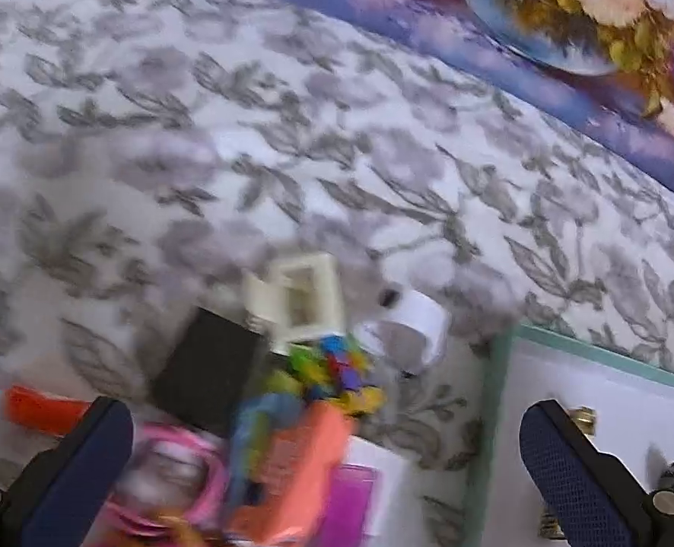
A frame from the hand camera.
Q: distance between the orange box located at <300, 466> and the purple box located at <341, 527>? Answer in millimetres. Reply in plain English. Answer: Measured in 3D, the distance from the orange box located at <300, 466> to the purple box located at <341, 527> is 35 mm.
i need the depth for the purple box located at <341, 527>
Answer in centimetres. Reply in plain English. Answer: The purple box located at <341, 527> lies at roughly 17.7 cm from the camera.
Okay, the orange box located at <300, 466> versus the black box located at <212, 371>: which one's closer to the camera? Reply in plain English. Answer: Of the orange box located at <300, 466> and the black box located at <212, 371>, nearest the camera position is the orange box.
